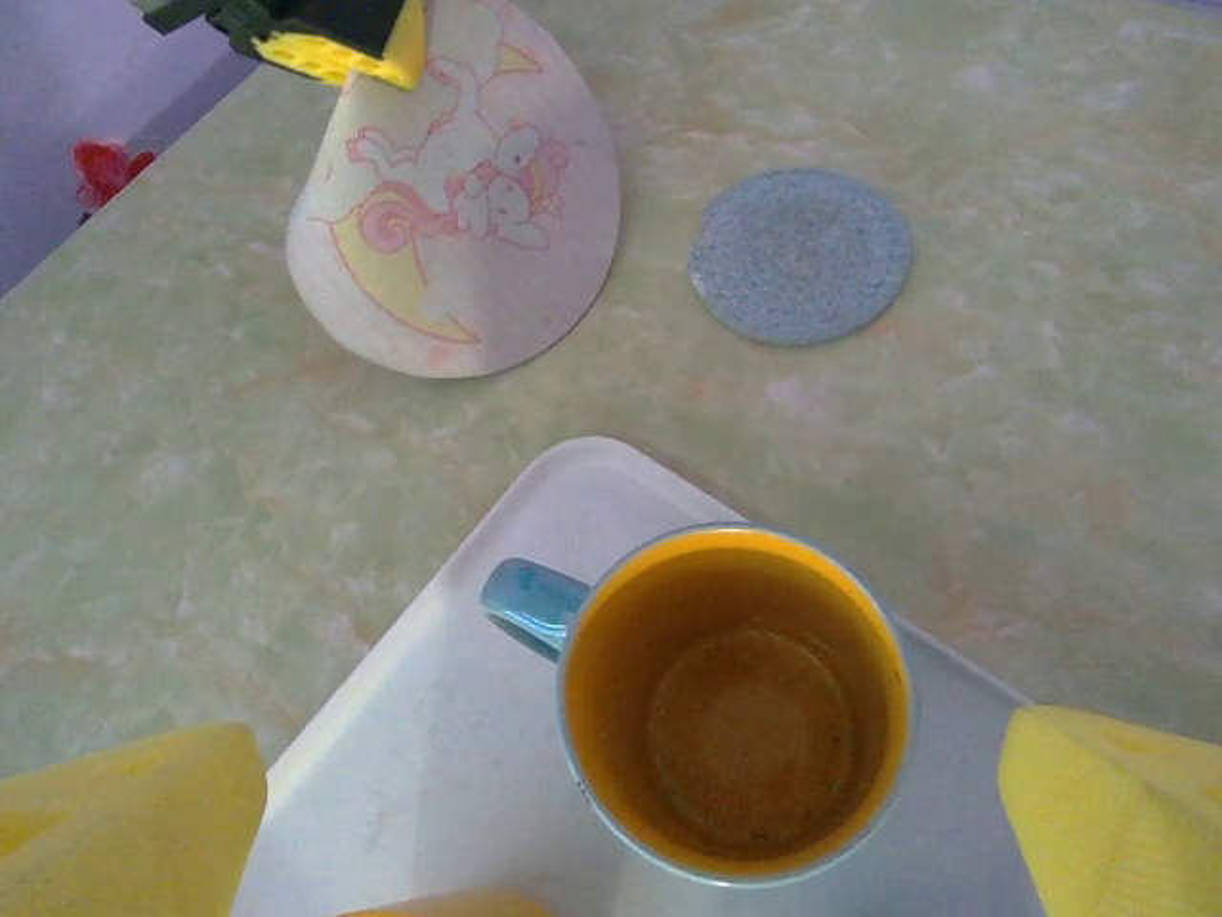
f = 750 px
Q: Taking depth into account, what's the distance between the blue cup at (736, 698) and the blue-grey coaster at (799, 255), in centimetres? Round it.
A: 21 cm
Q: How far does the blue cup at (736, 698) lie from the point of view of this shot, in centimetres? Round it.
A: 28 cm
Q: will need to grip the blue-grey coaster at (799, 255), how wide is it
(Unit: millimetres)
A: 105 mm
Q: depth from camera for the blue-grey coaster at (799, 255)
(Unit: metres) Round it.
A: 0.36 m
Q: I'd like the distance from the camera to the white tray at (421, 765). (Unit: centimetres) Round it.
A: 30 cm
